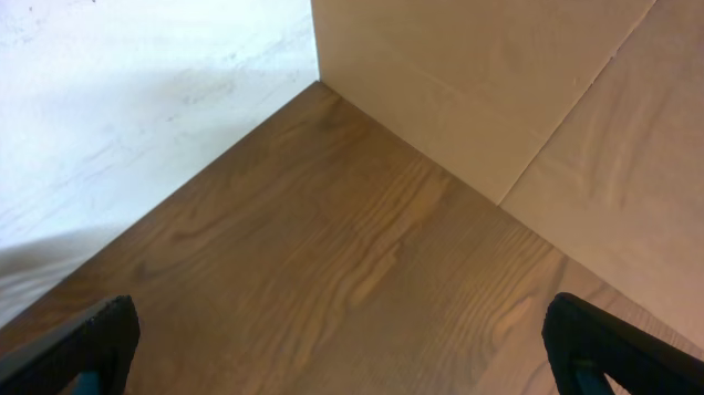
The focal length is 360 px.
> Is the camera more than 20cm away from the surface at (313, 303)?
yes
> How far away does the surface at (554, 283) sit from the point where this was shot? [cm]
52.6cm
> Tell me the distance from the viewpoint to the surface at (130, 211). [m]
0.559m
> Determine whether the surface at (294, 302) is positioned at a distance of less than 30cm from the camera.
no
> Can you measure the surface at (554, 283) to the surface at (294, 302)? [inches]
14.9in
